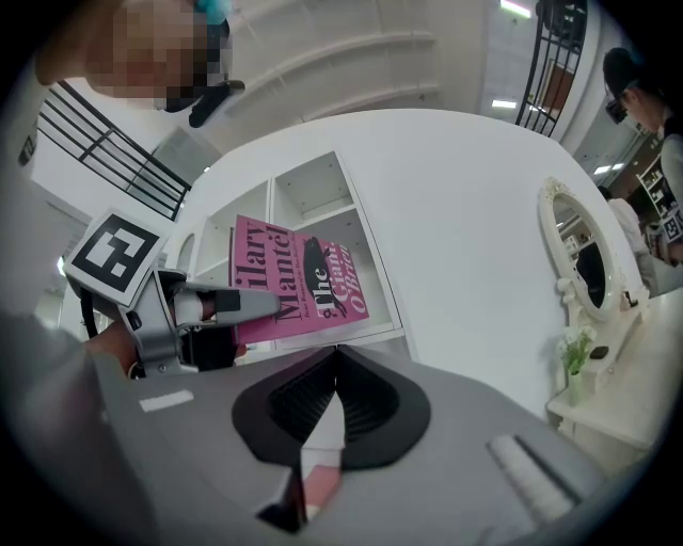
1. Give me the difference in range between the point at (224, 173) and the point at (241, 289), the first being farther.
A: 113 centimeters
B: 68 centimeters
A: 113 centimeters
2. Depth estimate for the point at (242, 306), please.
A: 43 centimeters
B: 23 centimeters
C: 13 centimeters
C: 13 centimeters
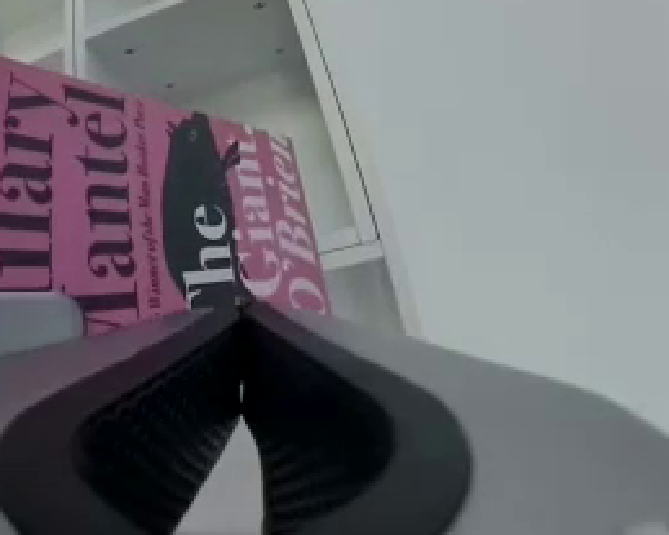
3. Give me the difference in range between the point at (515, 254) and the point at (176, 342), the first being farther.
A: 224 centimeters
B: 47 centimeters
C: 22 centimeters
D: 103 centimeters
B: 47 centimeters
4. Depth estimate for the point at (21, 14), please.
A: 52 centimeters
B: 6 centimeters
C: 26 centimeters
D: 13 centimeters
A: 52 centimeters
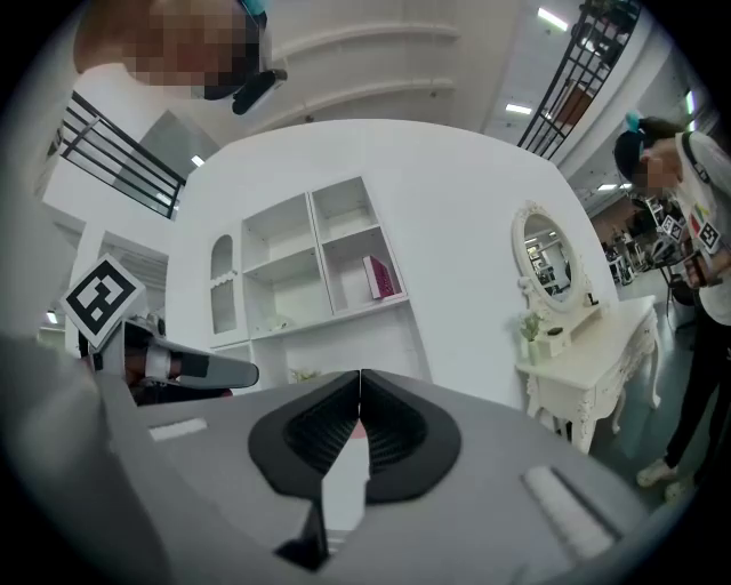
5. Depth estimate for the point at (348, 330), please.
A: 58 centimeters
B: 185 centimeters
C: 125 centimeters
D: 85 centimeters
D: 85 centimeters
